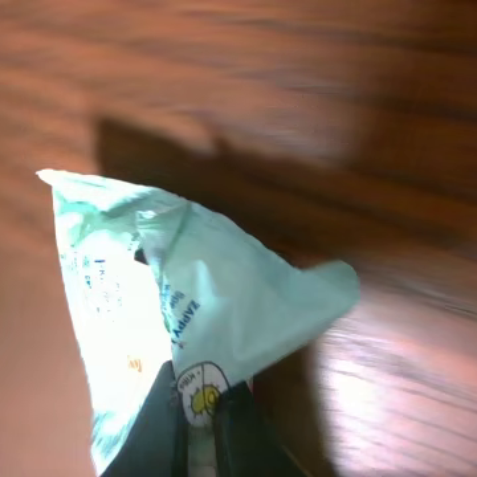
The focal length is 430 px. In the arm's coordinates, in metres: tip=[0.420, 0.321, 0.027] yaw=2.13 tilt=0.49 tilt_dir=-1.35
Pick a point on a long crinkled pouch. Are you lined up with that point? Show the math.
Long crinkled pouch: at (207, 305)
Going straight down, the gripper lands at: (240, 329)
Offset right in the image: about 0.006 m (as if seen from straight overhead; perspective puts the point's pixel left of the landing spot)
Offset up in the image: about 0.023 m
Image right, in the arm's axes = (cos(yaw), sin(yaw)) = (cos(2.13), sin(2.13)) = (-0.531, 0.848)
Image up, in the arm's axes = (-sin(yaw), cos(yaw)) = (-0.848, -0.531)
Move = offset right * image right + offset up * image up = 0.006 * (-0.531, 0.848) + 0.023 * (-0.848, -0.531) = (-0.023, -0.007) m
Goal = tip + move = (0.420, 0.321) + (-0.023, -0.007) = (0.397, 0.314) m
Length of the move = sqrt((-0.023)^2 + (-0.007)^2) = 0.024 m
Lined up (within 0.02 m)? 0.024 >= 0.02, so no
